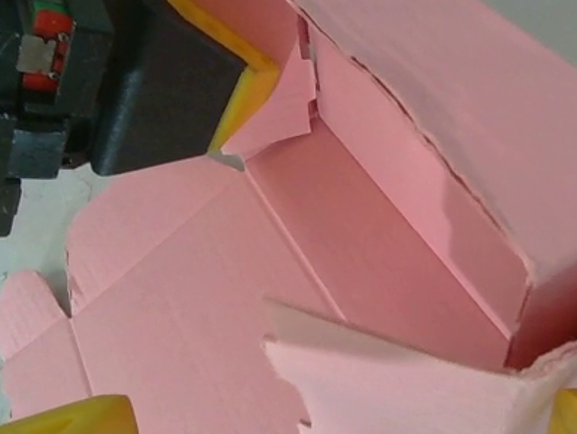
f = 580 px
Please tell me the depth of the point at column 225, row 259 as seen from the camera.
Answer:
24 centimeters
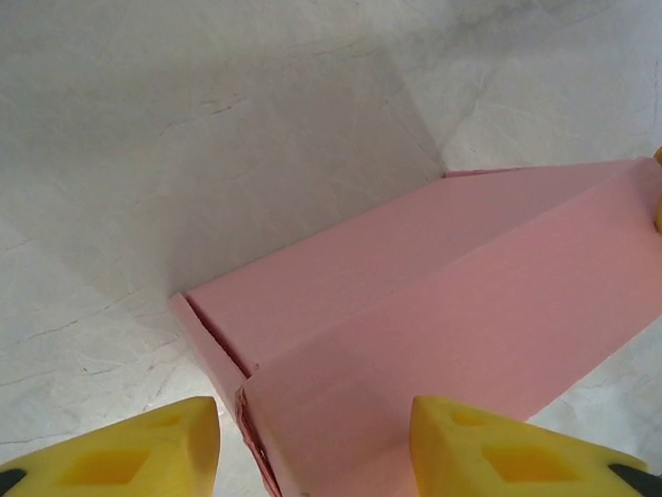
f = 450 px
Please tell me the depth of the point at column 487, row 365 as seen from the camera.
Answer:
11 centimeters
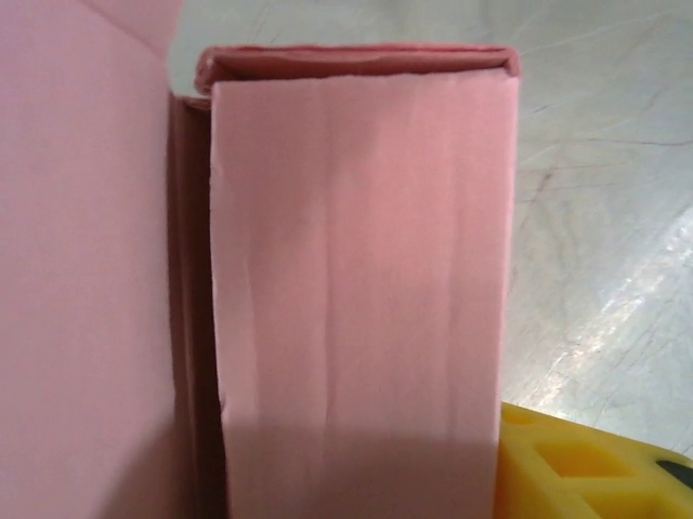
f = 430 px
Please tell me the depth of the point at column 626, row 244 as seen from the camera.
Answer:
15 centimeters
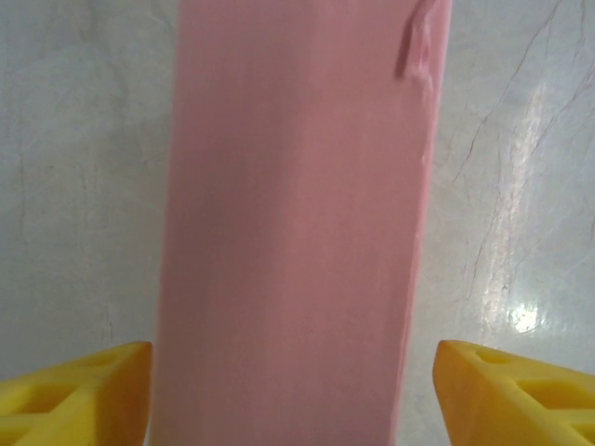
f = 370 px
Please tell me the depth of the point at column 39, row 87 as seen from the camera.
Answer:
16 centimeters
